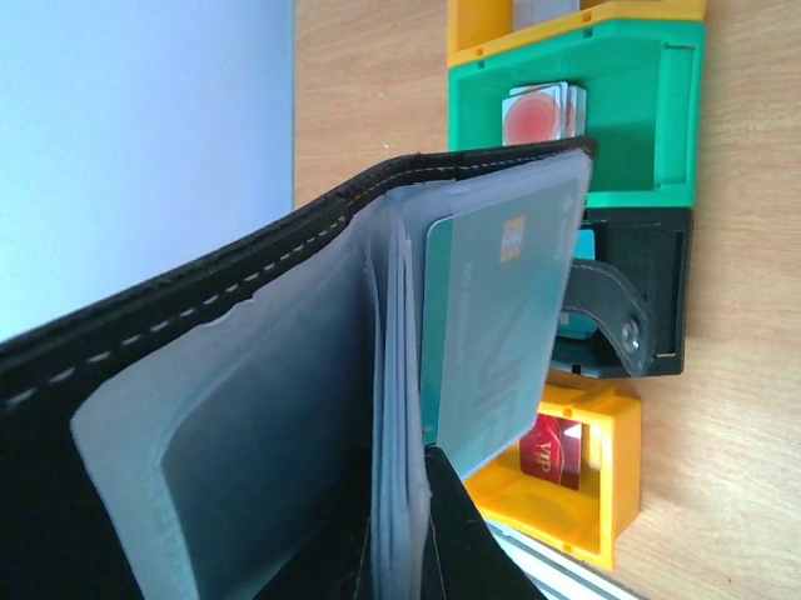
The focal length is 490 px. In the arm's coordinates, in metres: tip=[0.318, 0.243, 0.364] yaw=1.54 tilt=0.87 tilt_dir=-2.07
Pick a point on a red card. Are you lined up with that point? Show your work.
Red card: pixel (552, 444)
Spot straight below the gripper: (773, 309)
Error right in the picture ≈ -0.157 m
Error up in the picture ≈ -0.141 m
Picture right, in the arm's axes = (cos(yaw), sin(yaw)) = (cos(1.54), sin(1.54)) = (0.031, 1.000)
Picture up, in the arm's axes = (-sin(yaw), cos(yaw)) = (-1.000, 0.031)
Move = error right * picture right + error up * picture up = -0.157 * (0.031, 1.000) + (-0.141) * (-1.000, 0.031) = (0.136, -0.161) m
Goal = tip + move = (0.318, 0.243) + (0.136, -0.161) = (0.454, 0.082) m
Distance to move = sqrt(0.136^2 + (-0.161)^2) = 0.211 m
Lined up (within 0.02 m)? 0.211 >= 0.02, so no
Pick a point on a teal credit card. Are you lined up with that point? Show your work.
Teal credit card: pixel (496, 259)
Spot straight below the gripper: (773, 309)
Error right in the picture ≈ 0.002 m
Error up in the picture ≈ 0.040 m
Picture right, in the arm's axes = (cos(yaw), sin(yaw)) = (cos(1.54), sin(1.54)) = (0.031, 1.000)
Picture up, in the arm's axes = (-sin(yaw), cos(yaw)) = (-1.000, 0.031)
Move = error right * picture right + error up * picture up = 0.002 * (0.031, 1.000) + 0.040 * (-1.000, 0.031) = (-0.040, 0.003) m
Goal = tip + move = (0.318, 0.243) + (-0.040, 0.003) = (0.278, 0.246) m
Distance to move = sqrt((-0.040)^2 + 0.003^2) = 0.040 m
Lined up (within 0.02 m)? 0.040 >= 0.02, so no
